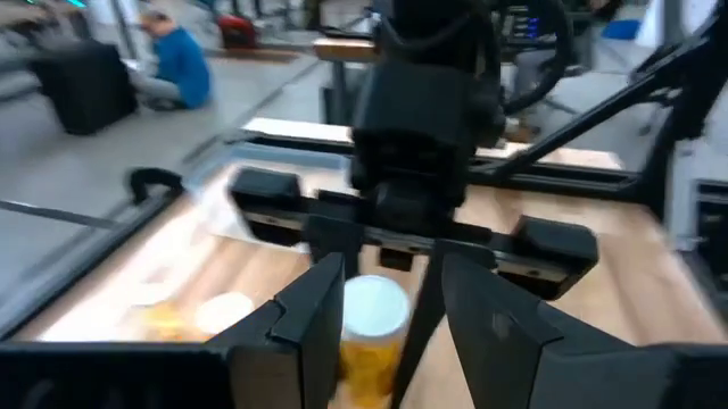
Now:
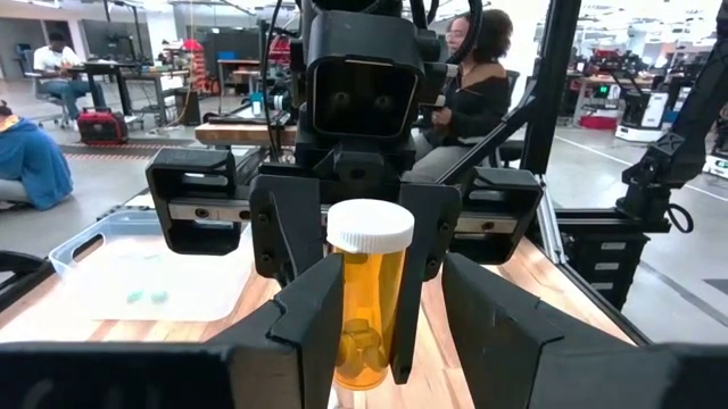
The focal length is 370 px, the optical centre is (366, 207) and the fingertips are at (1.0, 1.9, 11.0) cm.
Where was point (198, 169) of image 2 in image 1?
[267, 195]
